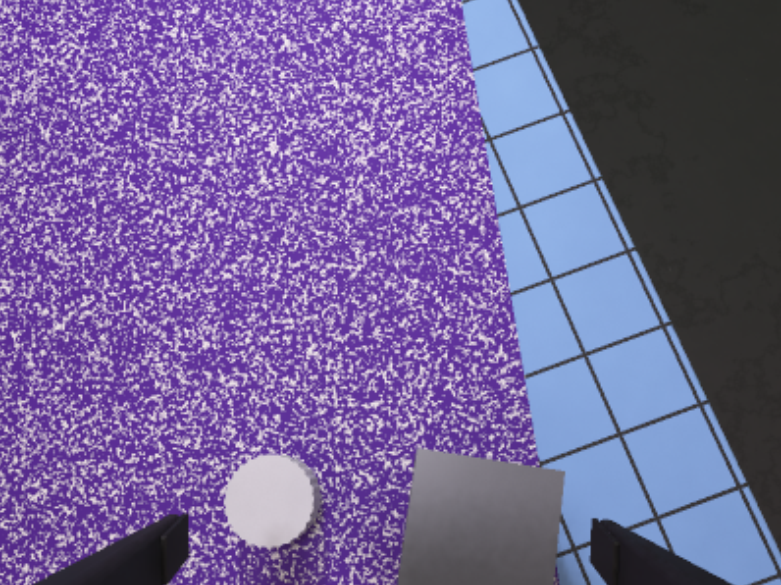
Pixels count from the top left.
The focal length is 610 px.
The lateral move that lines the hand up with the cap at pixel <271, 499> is 50 mm left.
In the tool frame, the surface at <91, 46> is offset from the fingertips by 163 mm left, 198 mm up and 189 mm forward.
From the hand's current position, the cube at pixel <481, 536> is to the right.
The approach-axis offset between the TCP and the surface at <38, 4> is 198 mm.
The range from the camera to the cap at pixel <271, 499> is 262 mm.
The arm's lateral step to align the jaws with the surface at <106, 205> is 146 mm left.
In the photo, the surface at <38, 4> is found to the left of the gripper.
